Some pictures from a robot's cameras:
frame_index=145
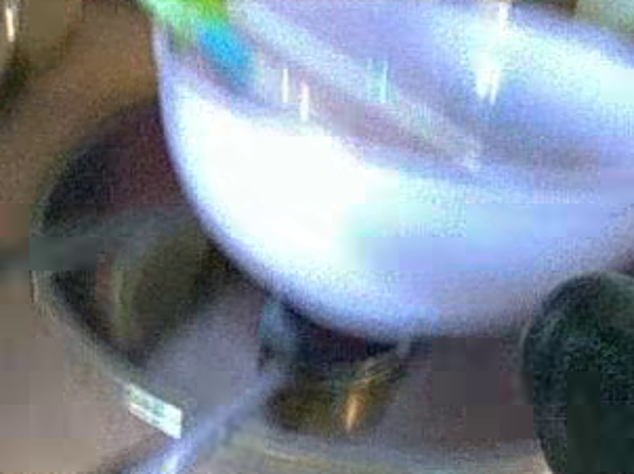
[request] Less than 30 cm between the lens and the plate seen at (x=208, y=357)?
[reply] yes
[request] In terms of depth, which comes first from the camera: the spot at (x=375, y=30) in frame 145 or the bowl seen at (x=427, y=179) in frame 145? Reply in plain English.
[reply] Checking the spot at (x=375, y=30) in frame 145 against the bowl seen at (x=427, y=179) in frame 145, the one with less depth is the bowl seen at (x=427, y=179) in frame 145.
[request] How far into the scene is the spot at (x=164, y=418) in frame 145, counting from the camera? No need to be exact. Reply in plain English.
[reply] The scene depth at the spot at (x=164, y=418) in frame 145 is 19 cm.
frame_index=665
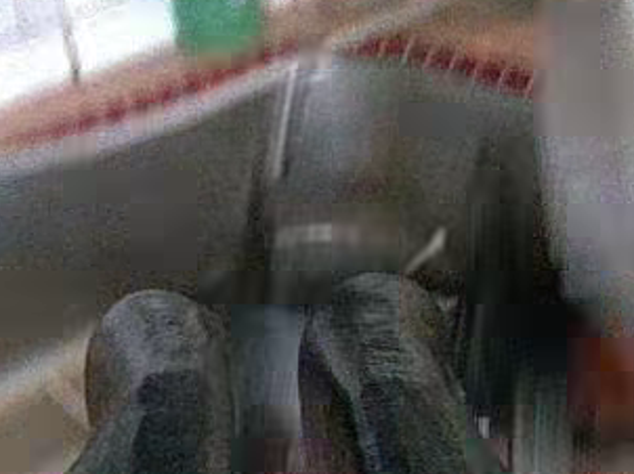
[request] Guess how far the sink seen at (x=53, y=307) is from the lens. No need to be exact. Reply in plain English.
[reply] The z-distance from the camera to the sink seen at (x=53, y=307) is 51 cm.
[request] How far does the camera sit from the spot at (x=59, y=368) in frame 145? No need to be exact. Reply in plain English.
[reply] Along the camera's viewing axis, the spot at (x=59, y=368) in frame 145 is 21 cm out.
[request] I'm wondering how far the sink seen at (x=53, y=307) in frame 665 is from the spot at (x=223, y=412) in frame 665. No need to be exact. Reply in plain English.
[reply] A straight line from the spot at (x=223, y=412) in frame 665 to the sink seen at (x=53, y=307) in frame 665 would be 47 cm long.
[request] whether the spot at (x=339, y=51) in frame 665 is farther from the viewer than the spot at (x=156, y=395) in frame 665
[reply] yes
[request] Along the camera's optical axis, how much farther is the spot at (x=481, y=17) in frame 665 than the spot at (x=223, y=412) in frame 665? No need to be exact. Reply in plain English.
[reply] The range offset of the spot at (x=481, y=17) in frame 665 beyond the spot at (x=223, y=412) in frame 665 is 51 cm.
